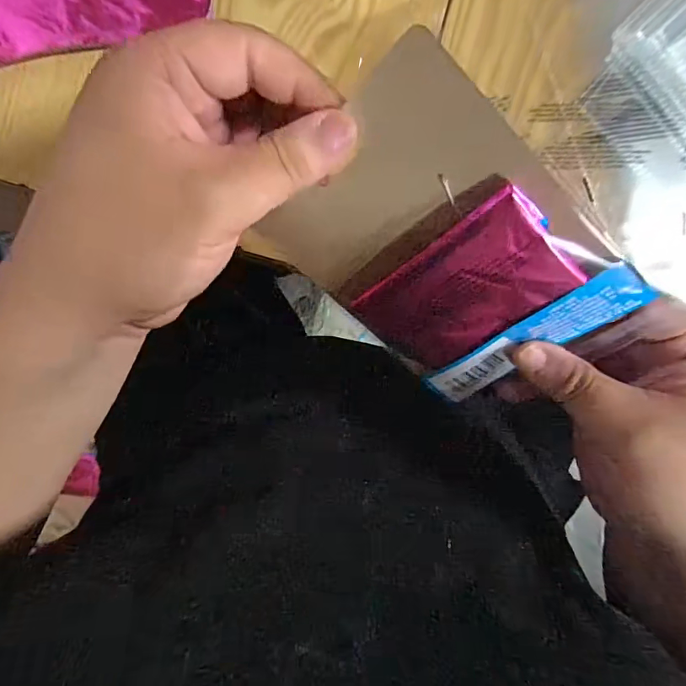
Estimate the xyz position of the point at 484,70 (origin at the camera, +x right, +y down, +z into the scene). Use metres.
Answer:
(0.082, -0.157, 0.274)

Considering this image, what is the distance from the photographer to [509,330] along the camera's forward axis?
0.735ft

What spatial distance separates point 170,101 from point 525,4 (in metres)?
0.229

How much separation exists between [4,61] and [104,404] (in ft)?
0.605

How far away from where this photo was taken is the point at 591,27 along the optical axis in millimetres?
276

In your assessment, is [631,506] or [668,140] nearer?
[631,506]

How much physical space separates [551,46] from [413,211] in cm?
16.5

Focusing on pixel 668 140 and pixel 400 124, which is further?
pixel 668 140

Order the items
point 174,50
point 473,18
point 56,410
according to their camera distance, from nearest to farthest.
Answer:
1. point 174,50
2. point 56,410
3. point 473,18

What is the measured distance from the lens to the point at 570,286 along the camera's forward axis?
0.203m

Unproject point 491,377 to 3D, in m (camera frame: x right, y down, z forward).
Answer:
(0.079, 0.018, 0.250)

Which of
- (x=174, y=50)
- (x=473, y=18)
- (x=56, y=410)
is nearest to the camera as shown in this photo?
(x=174, y=50)

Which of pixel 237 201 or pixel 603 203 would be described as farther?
pixel 603 203

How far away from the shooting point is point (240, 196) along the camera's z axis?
169 millimetres

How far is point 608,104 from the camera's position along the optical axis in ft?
0.913

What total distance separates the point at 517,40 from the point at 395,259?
0.165 metres

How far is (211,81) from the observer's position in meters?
0.171

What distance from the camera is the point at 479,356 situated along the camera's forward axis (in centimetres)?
23.8

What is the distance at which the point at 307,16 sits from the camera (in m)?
0.267

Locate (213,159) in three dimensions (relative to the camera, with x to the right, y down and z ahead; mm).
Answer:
(-45, -63, 163)

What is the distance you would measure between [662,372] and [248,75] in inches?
8.60

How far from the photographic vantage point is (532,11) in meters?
0.275

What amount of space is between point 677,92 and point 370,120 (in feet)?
0.717
